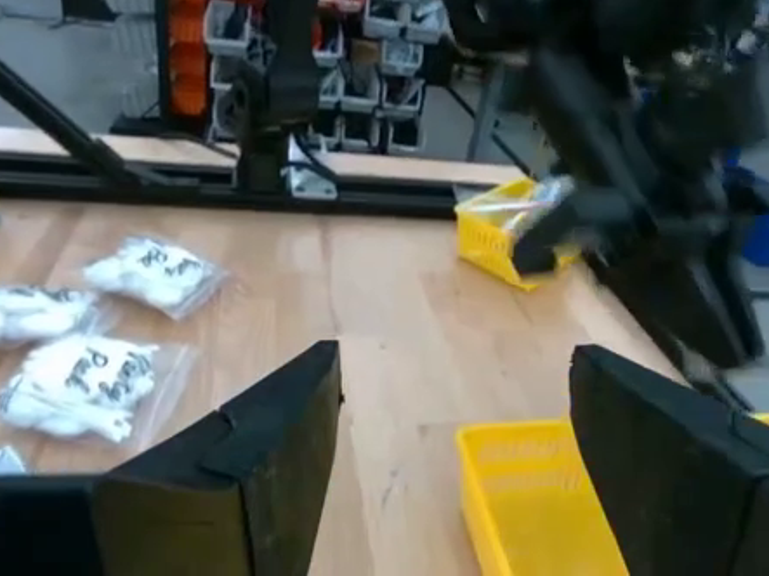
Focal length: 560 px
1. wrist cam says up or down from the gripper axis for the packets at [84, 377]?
down
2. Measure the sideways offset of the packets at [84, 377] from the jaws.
left 21.2 cm
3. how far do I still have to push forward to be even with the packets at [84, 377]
21.4 cm
